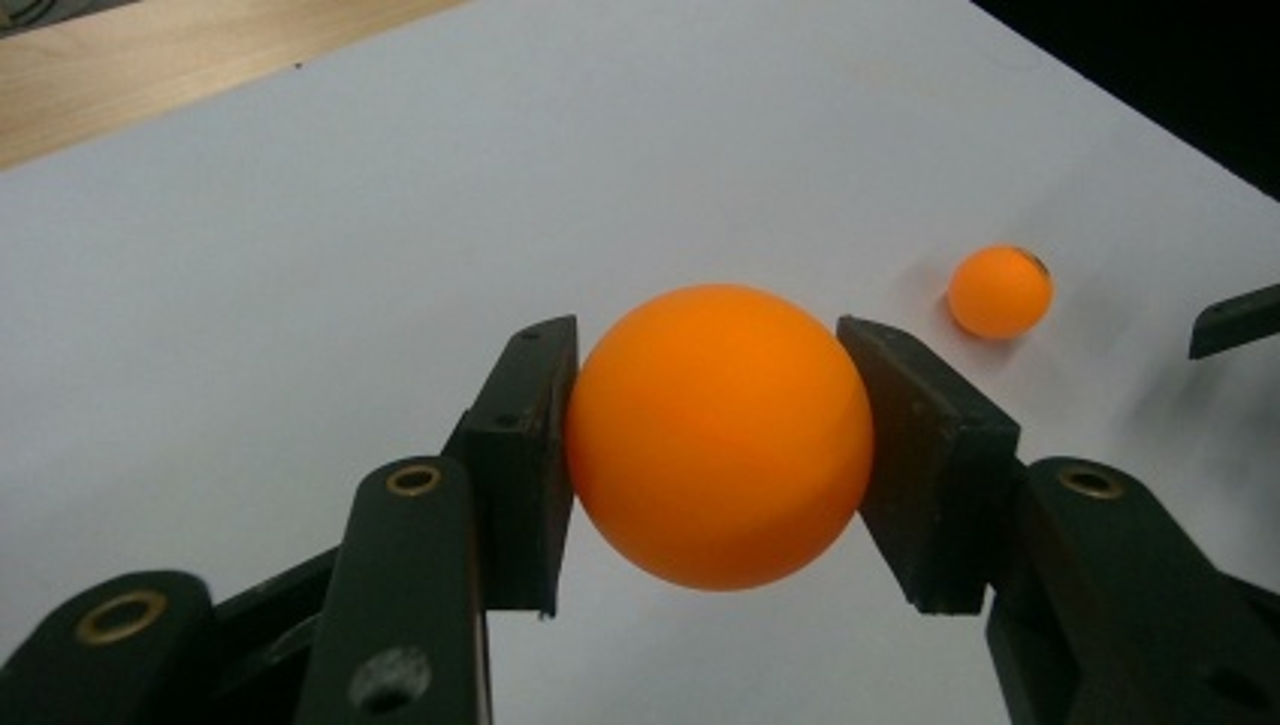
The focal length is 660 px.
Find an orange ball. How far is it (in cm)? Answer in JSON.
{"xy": [716, 427], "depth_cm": 8.0}
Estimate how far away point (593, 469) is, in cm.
8.7
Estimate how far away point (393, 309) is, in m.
0.248
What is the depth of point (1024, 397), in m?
0.285
